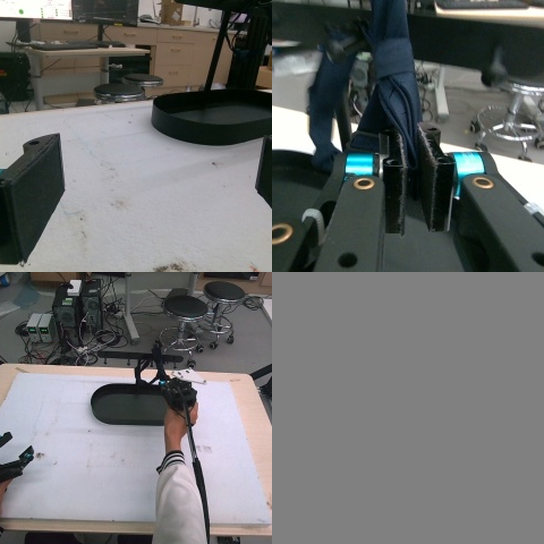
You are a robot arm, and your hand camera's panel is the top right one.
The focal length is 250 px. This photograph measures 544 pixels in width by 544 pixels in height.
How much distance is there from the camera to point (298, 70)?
2.140m

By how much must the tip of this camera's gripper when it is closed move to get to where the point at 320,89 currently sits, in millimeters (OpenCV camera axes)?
(-60, -41, 60)

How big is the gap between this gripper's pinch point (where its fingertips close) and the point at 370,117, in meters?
0.027

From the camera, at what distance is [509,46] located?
0.123m

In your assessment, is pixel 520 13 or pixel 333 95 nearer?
pixel 333 95

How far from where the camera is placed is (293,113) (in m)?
0.416

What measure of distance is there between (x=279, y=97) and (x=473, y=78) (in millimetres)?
1606

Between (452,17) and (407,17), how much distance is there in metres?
0.023

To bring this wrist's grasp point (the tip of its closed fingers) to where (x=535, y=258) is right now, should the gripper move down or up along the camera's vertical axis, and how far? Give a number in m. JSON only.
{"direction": "down", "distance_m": 0.017}

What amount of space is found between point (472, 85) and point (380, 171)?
2.129 meters

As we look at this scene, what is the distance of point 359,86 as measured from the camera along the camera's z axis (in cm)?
158.4

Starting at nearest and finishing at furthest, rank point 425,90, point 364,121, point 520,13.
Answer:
point 364,121
point 520,13
point 425,90

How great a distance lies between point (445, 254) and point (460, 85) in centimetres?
197.6

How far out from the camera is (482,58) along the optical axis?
0.128 m

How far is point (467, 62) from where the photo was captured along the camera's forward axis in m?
0.132

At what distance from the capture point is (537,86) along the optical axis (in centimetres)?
110.2

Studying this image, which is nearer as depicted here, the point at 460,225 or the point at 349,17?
the point at 460,225

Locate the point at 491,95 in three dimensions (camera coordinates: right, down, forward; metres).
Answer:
(0.630, -0.308, 1.959)

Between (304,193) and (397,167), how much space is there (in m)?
0.219

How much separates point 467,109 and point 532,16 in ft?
2.342

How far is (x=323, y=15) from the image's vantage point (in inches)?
5.58

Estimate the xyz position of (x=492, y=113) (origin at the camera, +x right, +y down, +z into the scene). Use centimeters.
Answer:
(52.2, -13.8, 160.3)

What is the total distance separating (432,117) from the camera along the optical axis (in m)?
1.647

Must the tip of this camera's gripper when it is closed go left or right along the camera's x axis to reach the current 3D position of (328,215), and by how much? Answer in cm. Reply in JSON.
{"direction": "left", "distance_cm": 2.0}

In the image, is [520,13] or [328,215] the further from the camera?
[520,13]

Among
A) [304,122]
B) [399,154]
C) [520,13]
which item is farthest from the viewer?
[520,13]

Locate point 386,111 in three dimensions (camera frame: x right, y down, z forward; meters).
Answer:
(-0.009, -0.011, 0.107)
